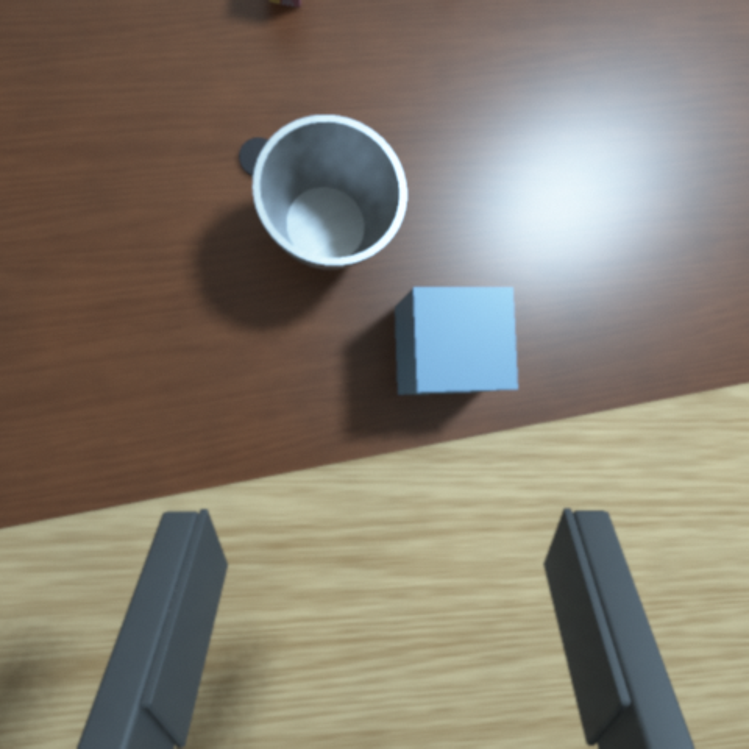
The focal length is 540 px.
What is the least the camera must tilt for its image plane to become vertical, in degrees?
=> 81 degrees
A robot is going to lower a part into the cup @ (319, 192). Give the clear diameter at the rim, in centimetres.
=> 5 centimeters
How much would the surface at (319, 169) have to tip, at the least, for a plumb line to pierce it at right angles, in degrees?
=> 75 degrees
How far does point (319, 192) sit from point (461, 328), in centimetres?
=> 9 centimeters
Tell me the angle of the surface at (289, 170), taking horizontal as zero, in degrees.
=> 76 degrees
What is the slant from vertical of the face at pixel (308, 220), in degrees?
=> 90 degrees
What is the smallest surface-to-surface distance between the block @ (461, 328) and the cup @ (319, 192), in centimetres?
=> 2 centimeters
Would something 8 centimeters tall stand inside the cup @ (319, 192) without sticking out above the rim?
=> nope
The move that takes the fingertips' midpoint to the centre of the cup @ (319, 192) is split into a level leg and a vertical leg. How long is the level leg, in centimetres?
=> 11 centimeters
